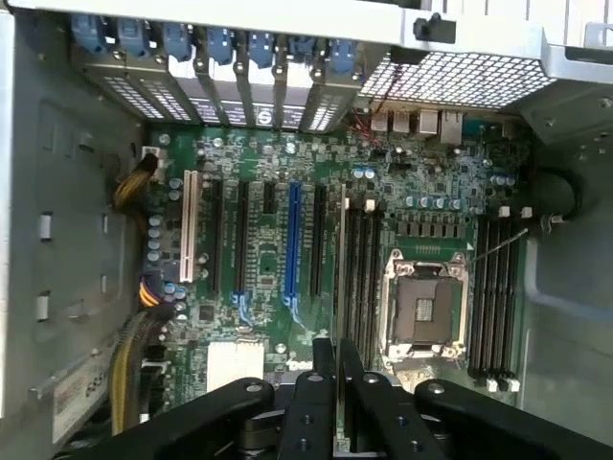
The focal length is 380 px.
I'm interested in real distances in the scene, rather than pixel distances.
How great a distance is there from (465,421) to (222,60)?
0.182 metres

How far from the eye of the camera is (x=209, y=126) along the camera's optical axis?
0.991 feet

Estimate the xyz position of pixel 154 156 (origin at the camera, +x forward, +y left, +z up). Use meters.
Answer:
(0.253, 0.102, 0.052)

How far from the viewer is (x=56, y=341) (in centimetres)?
19.1

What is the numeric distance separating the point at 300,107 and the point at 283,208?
0.090 meters

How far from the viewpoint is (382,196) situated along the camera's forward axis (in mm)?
317

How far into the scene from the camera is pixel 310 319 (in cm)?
31.4

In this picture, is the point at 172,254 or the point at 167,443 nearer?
the point at 167,443

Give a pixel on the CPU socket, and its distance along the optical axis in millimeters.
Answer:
[423, 307], 322 millimeters

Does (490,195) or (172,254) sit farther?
(490,195)

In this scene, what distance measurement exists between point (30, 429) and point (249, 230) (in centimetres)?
18.3

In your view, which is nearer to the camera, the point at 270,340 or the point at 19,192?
the point at 19,192

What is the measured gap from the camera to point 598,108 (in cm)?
21.7

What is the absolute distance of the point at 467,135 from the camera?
31.9cm

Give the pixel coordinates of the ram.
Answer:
(342, 249)

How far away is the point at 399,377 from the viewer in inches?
12.55

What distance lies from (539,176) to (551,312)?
0.113m

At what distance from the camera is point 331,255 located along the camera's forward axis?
315 millimetres

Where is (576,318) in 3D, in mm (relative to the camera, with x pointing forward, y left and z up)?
(277, -201, -63)
